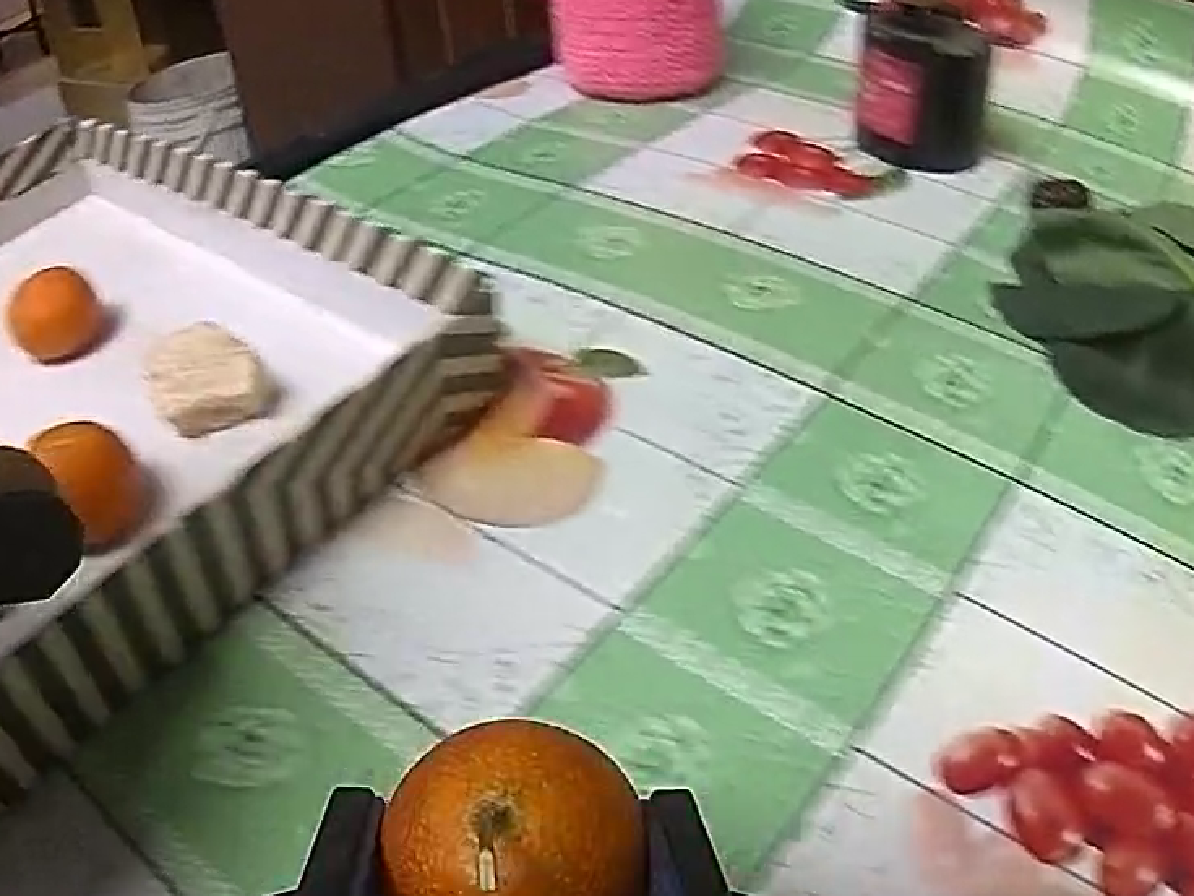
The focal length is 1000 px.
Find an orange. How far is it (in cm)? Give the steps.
Position in the image: (513, 849)
Edges: (383, 853), (644, 853)
Span in pixels = 644 - 383 = 261 px
Actual span ≈ 2.8 cm
Distance = focal length · actual span / span in pixels = 1000 · 2.8 / 261 = 10.7 cm
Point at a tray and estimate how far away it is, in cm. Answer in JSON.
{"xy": [91, 646], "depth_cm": 19.0}
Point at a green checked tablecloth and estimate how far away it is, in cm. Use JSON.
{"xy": [805, 614], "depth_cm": 20.9}
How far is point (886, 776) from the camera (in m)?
0.179
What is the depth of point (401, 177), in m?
0.375
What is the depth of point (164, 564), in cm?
19.6
